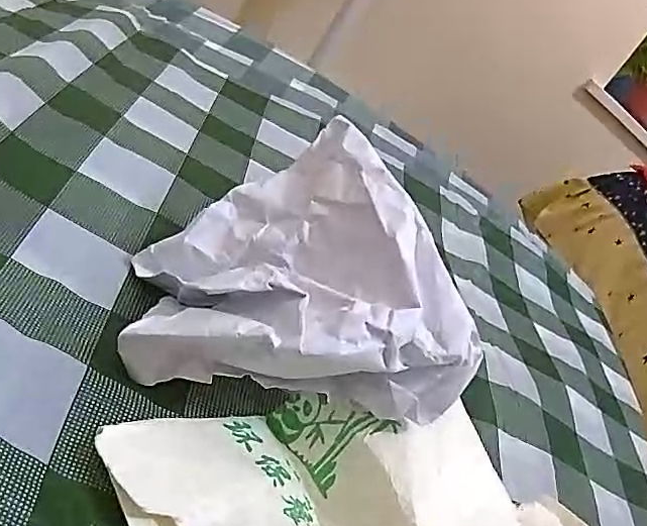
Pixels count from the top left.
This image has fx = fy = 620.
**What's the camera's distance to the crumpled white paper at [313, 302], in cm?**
Along the camera's viewing axis, the crumpled white paper at [313, 302] is 14.3 centimetres out.

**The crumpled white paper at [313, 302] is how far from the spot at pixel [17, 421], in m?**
The actual distance between the spot at pixel [17, 421] and the crumpled white paper at [313, 302] is close to 0.071 metres.

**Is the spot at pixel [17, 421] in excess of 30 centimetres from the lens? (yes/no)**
no

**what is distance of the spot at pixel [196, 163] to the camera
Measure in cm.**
The depth of the spot at pixel [196, 163] is 25.8 centimetres.

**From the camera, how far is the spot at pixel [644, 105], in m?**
Relative to the camera, the spot at pixel [644, 105] sits at a depth of 1.584 metres.

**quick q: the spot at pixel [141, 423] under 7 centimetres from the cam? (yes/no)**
no

